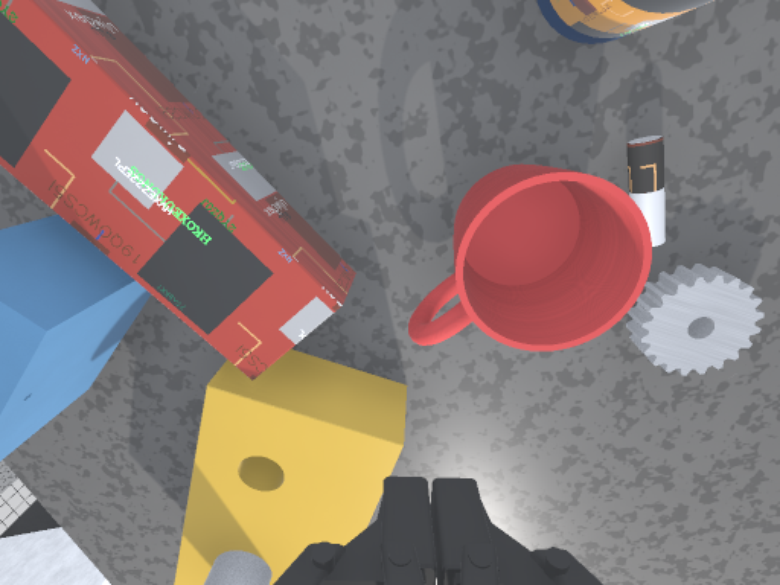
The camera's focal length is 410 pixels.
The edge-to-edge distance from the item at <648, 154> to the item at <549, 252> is 0.8 inches.
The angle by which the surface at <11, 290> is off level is 90°.
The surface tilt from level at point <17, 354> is 0°.
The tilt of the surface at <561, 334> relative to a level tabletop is 87°.
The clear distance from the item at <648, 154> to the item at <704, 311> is 0.8 inches.
